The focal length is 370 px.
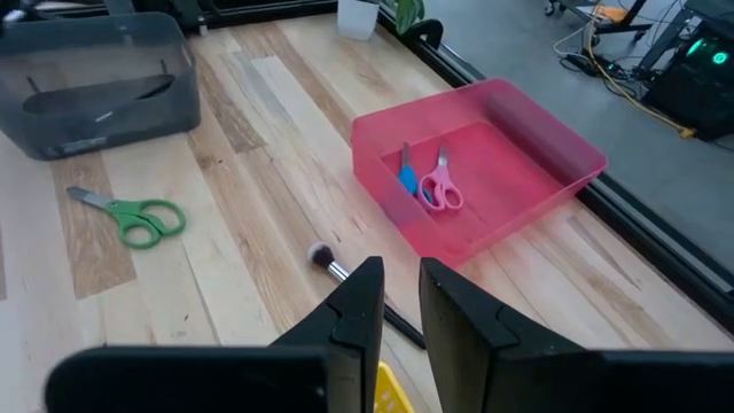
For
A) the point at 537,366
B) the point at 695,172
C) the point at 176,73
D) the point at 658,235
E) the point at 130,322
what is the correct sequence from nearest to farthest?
the point at 537,366, the point at 130,322, the point at 658,235, the point at 176,73, the point at 695,172

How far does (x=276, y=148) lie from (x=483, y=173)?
0.871ft

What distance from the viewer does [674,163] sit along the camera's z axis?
7.036 feet

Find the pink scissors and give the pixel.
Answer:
(438, 189)

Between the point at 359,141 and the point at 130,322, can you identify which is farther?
the point at 359,141

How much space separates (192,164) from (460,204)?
31.0 cm

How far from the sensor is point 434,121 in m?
0.492

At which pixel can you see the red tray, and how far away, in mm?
(574, 150), 467 mm

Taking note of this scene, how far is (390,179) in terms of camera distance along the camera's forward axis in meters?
0.376

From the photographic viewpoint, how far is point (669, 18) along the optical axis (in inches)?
111.79

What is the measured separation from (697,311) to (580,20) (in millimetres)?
3640

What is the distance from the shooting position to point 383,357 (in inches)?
12.67

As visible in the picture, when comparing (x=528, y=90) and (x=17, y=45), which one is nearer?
(x=17, y=45)

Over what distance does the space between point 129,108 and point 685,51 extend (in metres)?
2.995

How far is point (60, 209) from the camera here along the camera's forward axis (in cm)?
36.1

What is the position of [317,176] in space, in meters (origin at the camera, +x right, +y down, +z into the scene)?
(-0.059, -0.038, 0.441)

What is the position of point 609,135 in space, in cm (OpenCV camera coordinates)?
(145.9, -43.7, 222.5)

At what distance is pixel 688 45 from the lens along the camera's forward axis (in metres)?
2.232

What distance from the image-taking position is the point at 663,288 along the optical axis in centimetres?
41.7
